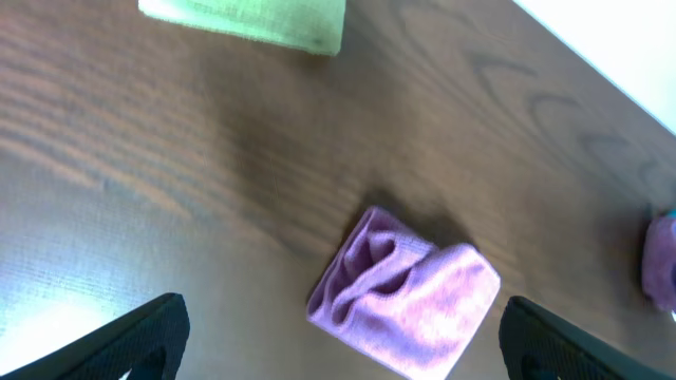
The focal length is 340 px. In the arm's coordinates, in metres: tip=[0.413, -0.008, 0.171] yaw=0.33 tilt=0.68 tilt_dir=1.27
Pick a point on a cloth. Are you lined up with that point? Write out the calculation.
Cloth: pixel (402, 297)
Going straight down, the gripper lands at: (236, 251)
Offset right in the picture ≈ 0.111 m
Offset up in the picture ≈ -0.033 m
Picture right, in the arm's axes = (cos(yaw), sin(yaw)) = (cos(0.33), sin(0.33)) = (0.946, 0.324)
Picture up, in the arm's axes = (-sin(yaw), cos(yaw)) = (-0.324, 0.946)
Move = offset right × picture right + offset up × picture up = 0.111 × (0.946, 0.324) + (-0.033) × (-0.324, 0.946) = (0.116, 0.005) m
New position = tip + move = (0.413, -0.008) + (0.116, 0.005) = (0.529, -0.003) m
Distance to move = √(0.116² + 0.005²) = 0.116 m
Lined up (within 0.02 m)? 0.116 ≥ 0.02, so no
